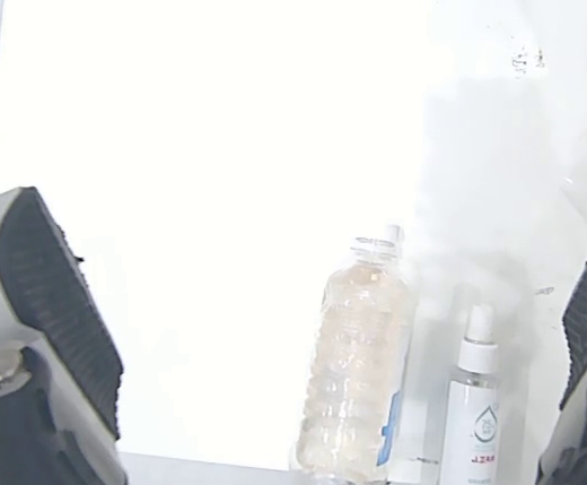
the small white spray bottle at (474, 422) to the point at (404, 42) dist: 27 centimeters
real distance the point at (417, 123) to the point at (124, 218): 23 centimeters
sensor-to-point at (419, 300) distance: 40 centimeters
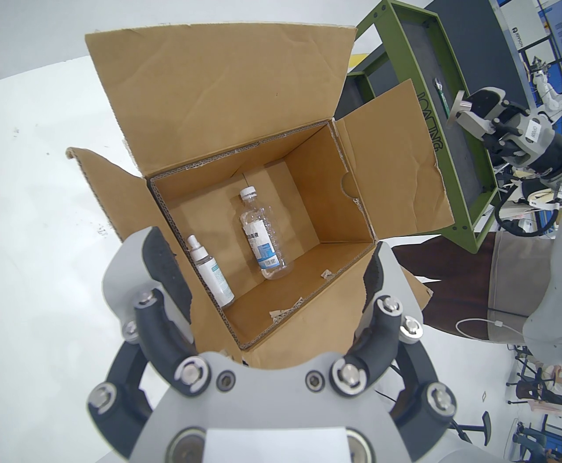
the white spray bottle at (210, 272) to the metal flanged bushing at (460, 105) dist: 47 centimeters
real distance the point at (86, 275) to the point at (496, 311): 95 centimeters
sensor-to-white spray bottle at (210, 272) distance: 36 centimeters
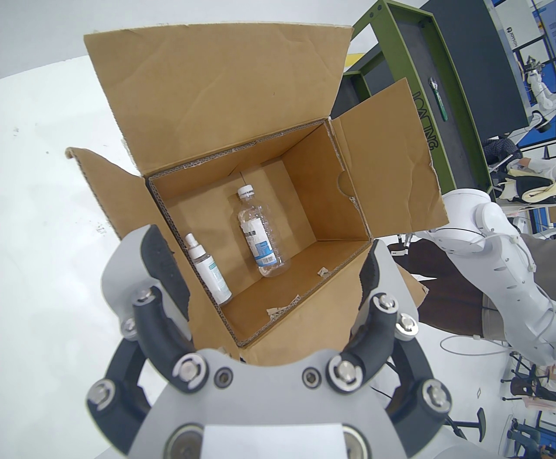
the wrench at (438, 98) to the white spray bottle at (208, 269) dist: 91 centimeters
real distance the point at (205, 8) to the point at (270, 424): 168 centimeters
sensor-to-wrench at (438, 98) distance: 66 centimeters
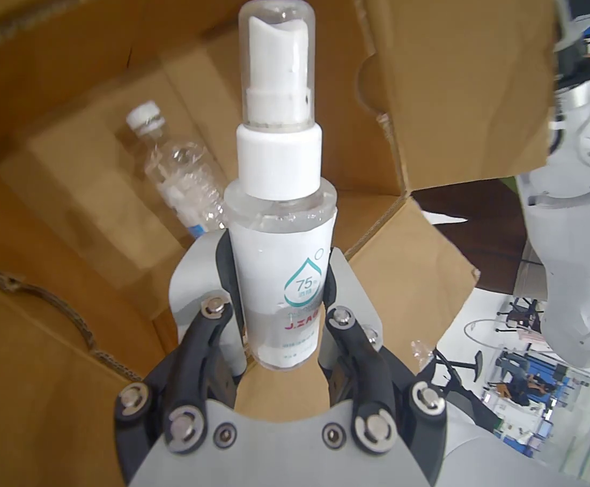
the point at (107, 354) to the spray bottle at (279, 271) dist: 13 centimeters
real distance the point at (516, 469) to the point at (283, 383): 40 centimeters
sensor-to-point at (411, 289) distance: 26 centimeters
